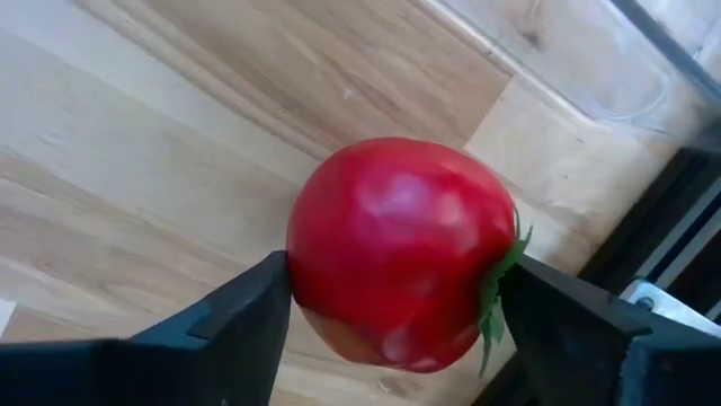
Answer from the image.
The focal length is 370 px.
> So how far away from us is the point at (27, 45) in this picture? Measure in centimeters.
10.7 cm
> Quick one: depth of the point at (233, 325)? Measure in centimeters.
6.5 cm
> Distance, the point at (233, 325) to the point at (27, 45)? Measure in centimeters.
11.1 cm
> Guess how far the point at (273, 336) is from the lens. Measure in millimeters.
84 mm
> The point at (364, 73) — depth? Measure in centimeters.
12.5 cm
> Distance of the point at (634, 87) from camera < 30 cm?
yes
